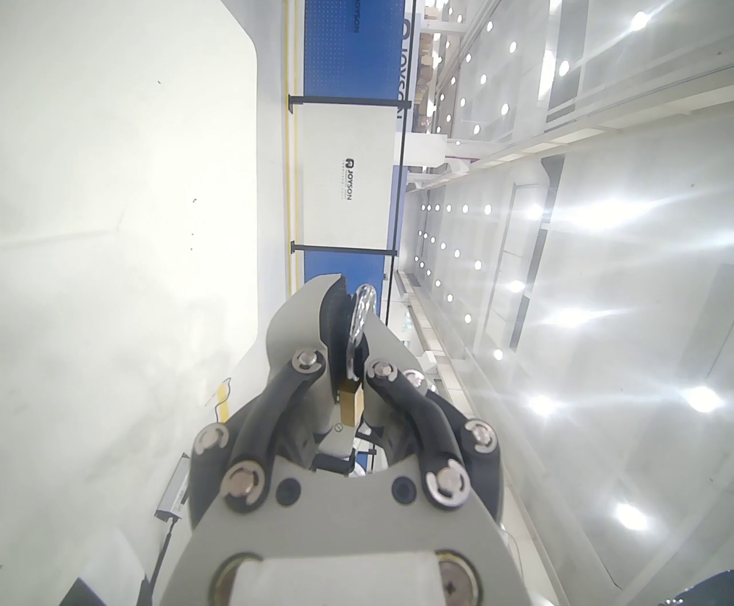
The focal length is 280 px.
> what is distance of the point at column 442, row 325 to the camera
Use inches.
Close to 321 inches.
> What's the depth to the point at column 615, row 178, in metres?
About 3.61 metres.
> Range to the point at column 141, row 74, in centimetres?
Roughly 24 centimetres from the viewpoint.
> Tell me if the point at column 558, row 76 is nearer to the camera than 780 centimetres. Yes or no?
yes
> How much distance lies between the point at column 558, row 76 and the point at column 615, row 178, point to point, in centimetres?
Looks like 211 centimetres.
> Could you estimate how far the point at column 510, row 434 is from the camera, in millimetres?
It's roughly 5421 millimetres from the lens.
